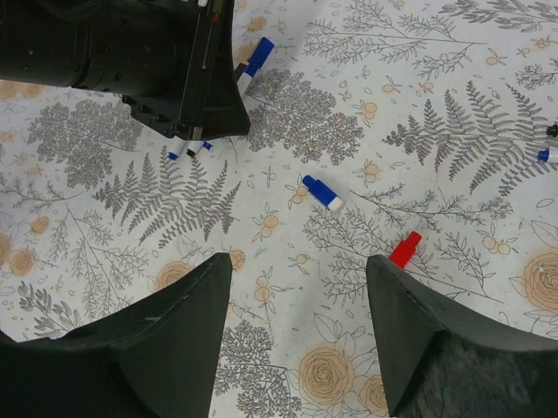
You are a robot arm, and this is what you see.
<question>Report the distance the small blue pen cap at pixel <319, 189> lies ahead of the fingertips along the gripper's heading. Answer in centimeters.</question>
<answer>14</answer>
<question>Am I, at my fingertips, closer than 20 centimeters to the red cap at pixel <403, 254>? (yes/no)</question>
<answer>yes</answer>
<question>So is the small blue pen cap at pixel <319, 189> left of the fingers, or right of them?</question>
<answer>right</answer>
